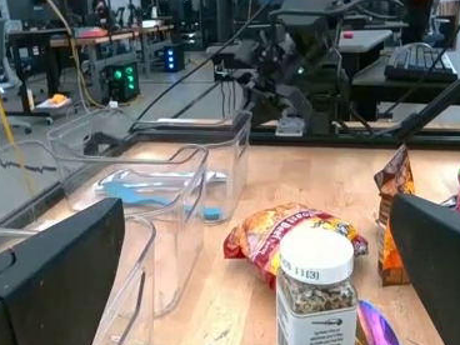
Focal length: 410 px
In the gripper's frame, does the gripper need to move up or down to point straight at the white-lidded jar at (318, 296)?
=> down
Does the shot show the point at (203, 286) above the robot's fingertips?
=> no
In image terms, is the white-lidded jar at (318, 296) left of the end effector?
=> no
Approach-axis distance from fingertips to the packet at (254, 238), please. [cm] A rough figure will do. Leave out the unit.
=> 25
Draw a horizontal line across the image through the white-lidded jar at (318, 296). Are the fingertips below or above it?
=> above
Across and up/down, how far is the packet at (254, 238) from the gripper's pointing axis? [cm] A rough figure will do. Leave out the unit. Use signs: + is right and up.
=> [3, -18]
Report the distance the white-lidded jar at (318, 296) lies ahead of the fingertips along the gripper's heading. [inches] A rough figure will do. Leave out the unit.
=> 4
